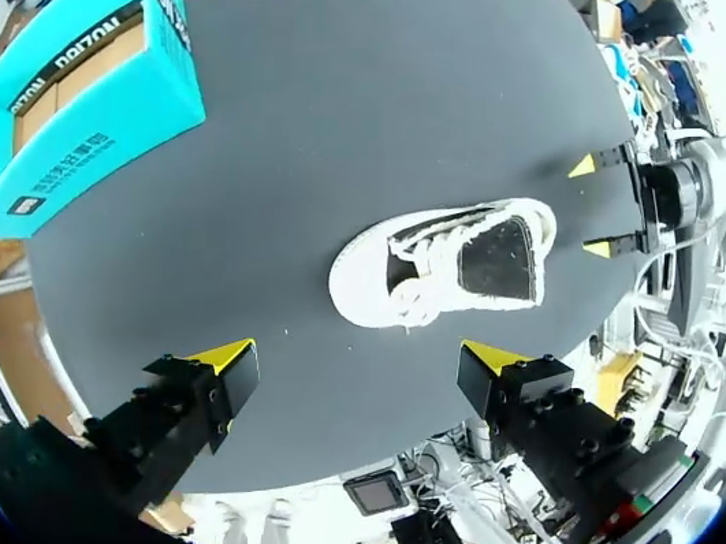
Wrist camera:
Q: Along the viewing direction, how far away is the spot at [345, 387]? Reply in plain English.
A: That's 31.6 centimetres.
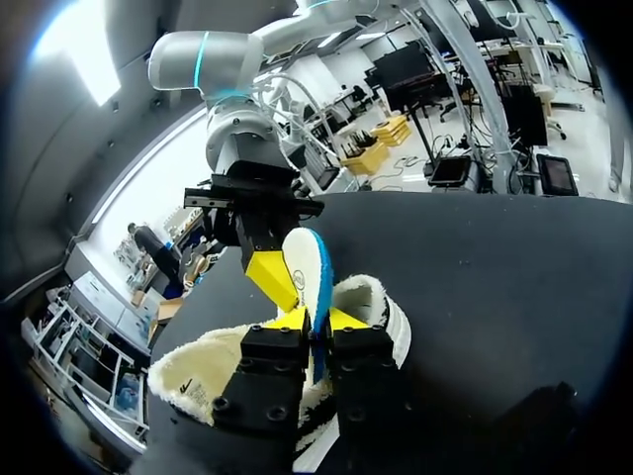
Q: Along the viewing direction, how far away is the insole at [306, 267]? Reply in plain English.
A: That's 11.3 centimetres.
